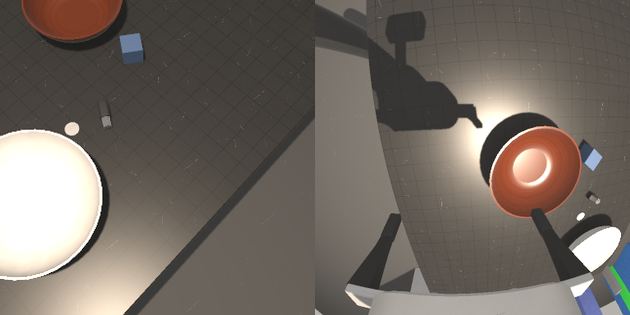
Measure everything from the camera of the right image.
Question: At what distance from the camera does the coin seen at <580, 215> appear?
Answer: Roughly 357 millimetres

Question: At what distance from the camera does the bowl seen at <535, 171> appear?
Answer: Roughly 306 millimetres

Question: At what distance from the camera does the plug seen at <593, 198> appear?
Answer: Roughly 328 millimetres

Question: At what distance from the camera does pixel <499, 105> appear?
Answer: Roughly 267 millimetres

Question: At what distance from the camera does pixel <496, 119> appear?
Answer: Roughly 274 millimetres

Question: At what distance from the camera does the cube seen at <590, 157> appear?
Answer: Roughly 274 millimetres

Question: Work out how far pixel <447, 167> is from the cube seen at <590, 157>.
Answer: Roughly 242 millimetres

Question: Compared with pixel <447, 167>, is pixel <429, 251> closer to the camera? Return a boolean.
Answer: False

